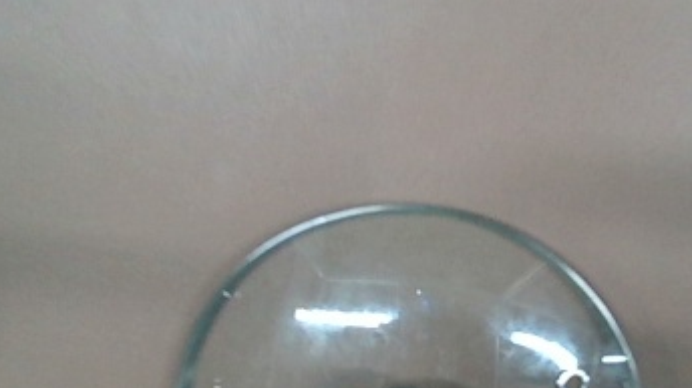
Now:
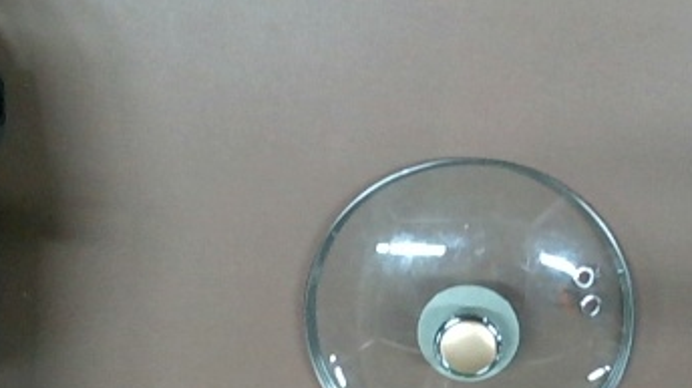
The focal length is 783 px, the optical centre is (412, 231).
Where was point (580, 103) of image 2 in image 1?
[572, 131]
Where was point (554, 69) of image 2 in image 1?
[536, 81]
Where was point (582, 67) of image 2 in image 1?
[577, 79]
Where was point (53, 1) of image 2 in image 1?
out of view
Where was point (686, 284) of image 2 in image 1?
out of view
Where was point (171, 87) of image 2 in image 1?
out of view
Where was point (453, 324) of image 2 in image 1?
out of view
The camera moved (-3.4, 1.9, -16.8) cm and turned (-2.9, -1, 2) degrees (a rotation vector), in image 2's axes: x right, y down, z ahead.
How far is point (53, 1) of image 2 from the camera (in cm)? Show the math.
Match in image 1: out of view, so can't triangulate
Estimated depth: about 54.6 cm
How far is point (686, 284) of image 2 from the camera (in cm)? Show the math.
Match in image 1: out of view, so can't triangulate
Estimated depth: about 56.4 cm
